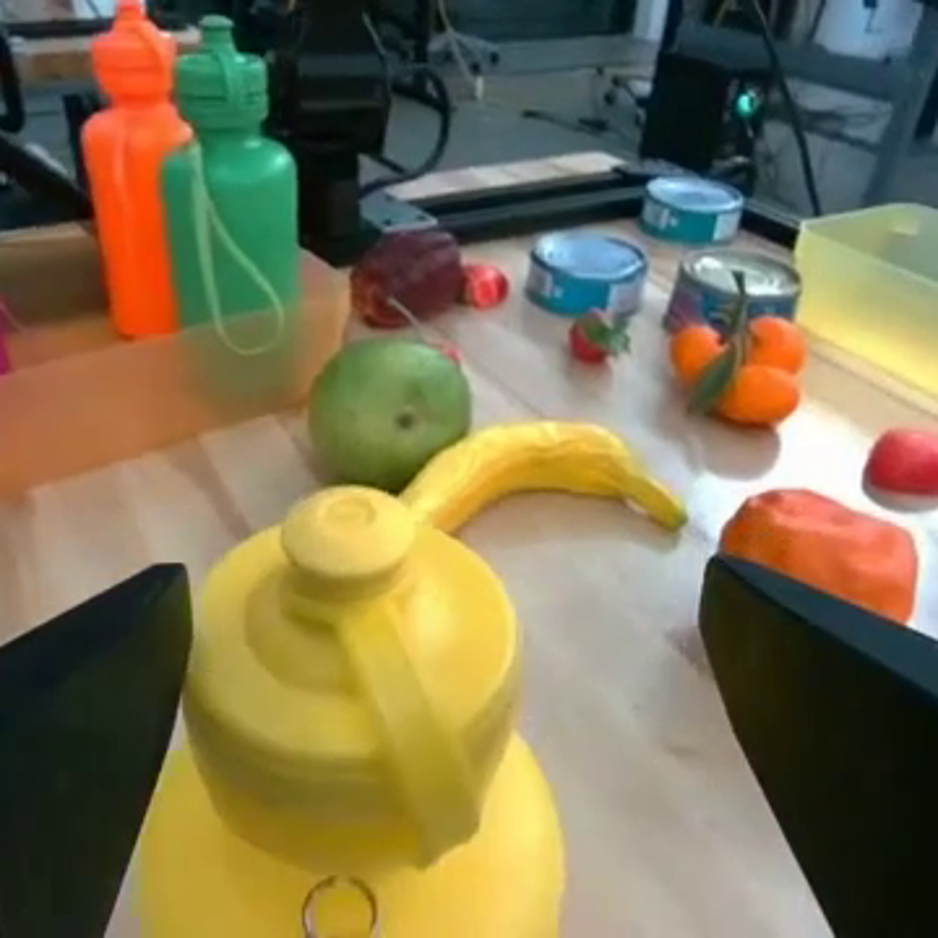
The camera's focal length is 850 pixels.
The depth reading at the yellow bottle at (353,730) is 10 cm.
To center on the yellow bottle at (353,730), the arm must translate left.
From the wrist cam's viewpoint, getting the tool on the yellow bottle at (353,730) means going down.
